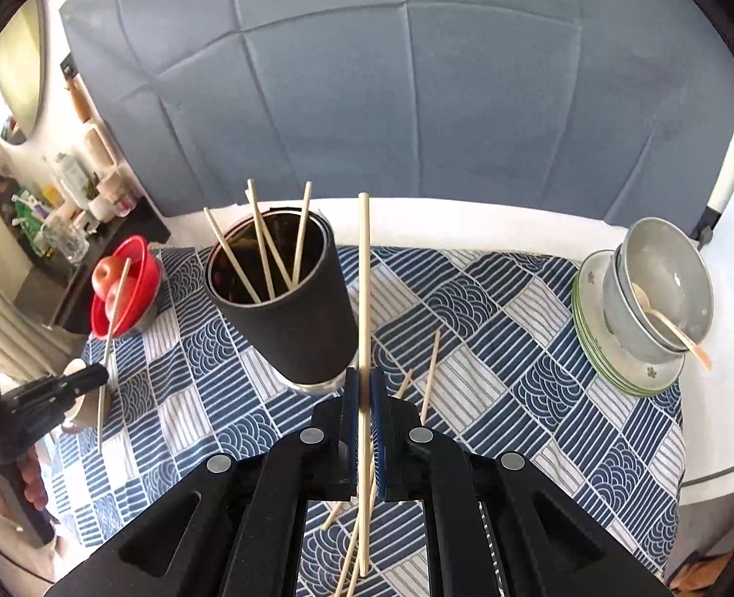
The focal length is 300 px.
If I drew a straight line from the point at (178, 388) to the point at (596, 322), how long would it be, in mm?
approx 527 mm
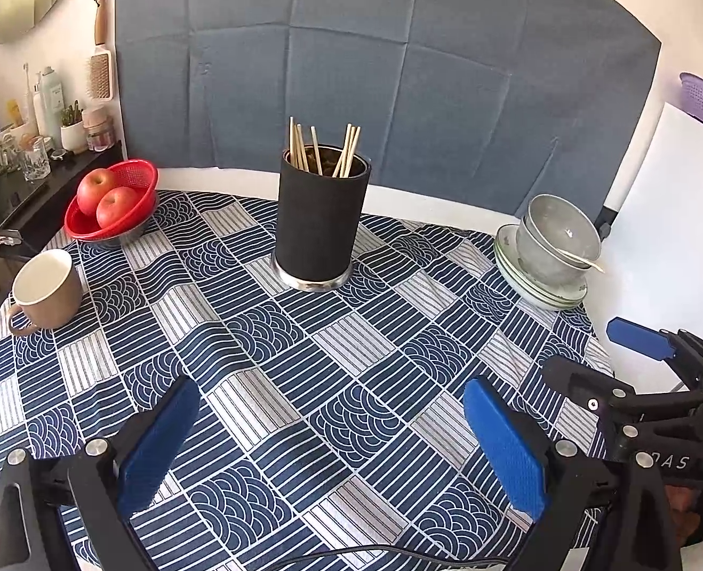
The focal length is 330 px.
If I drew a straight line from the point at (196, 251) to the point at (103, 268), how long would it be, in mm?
approx 151 mm
